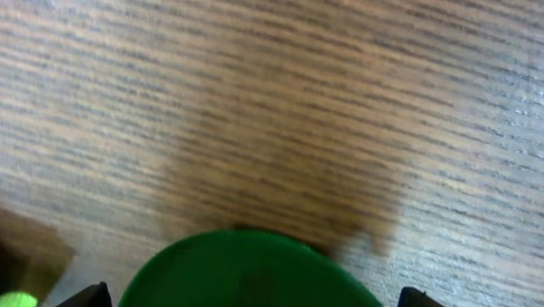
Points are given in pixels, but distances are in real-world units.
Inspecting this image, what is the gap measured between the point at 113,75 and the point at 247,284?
0.058 m

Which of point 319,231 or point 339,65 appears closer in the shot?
point 339,65

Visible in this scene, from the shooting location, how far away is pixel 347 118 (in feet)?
0.284

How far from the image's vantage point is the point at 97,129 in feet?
0.302

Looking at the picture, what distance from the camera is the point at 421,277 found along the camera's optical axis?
10.7cm

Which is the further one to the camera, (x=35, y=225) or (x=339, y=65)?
(x=35, y=225)

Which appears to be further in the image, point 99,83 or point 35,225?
point 35,225

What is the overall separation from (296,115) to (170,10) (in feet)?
0.116

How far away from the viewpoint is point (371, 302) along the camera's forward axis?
0.089 m

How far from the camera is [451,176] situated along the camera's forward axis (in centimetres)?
9.2

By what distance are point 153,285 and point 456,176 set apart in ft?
0.248

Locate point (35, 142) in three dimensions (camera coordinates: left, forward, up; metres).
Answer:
(0.062, 0.095, 0.003)

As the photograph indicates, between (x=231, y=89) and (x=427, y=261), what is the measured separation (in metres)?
0.071

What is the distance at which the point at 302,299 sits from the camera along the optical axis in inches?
3.46

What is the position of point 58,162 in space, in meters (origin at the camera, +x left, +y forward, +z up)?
(0.058, 0.097, -0.002)

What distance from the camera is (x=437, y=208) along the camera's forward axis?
0.096 metres

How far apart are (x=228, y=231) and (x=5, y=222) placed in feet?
0.234

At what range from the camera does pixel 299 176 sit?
0.310 ft

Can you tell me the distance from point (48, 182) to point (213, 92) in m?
0.056

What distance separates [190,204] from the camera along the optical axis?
0.101 metres

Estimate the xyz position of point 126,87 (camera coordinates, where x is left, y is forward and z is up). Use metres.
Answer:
(0.034, 0.086, 0.016)
